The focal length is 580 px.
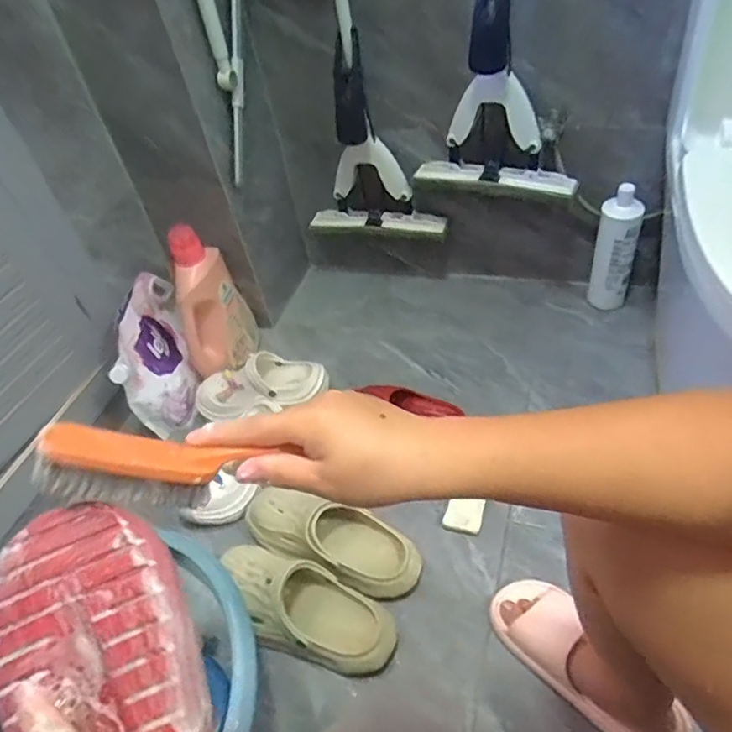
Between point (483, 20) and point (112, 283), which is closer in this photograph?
point (483, 20)

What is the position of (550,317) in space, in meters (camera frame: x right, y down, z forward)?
(0.400, -0.105, 1.257)

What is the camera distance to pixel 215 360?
1189 millimetres

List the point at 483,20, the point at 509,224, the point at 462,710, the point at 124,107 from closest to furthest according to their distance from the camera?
the point at 462,710 → the point at 483,20 → the point at 124,107 → the point at 509,224

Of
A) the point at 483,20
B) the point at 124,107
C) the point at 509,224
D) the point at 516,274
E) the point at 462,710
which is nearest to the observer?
the point at 462,710

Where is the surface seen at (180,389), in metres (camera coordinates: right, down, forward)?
(-0.369, 0.046, 1.150)

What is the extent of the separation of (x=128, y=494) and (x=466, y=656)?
62.2 cm

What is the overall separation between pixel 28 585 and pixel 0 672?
1.67 inches

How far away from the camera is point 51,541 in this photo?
1.074 feet

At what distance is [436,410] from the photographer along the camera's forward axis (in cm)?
108.9

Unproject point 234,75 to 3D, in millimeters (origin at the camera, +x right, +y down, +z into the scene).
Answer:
(-239, -528, 1055)

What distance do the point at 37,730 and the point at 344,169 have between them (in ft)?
3.859

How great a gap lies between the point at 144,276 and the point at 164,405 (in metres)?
0.258

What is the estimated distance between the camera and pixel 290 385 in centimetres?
111.6

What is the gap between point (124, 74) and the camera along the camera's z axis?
3.359ft

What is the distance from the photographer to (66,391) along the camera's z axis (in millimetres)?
1029

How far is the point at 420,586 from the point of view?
0.877 m

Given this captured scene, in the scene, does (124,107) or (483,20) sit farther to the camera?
(124,107)

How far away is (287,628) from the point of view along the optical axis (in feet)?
2.613

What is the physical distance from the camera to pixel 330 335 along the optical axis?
1329mm

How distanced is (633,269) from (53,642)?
119.2 centimetres

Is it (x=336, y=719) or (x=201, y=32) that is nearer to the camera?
(x=336, y=719)

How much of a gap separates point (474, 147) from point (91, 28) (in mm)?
711
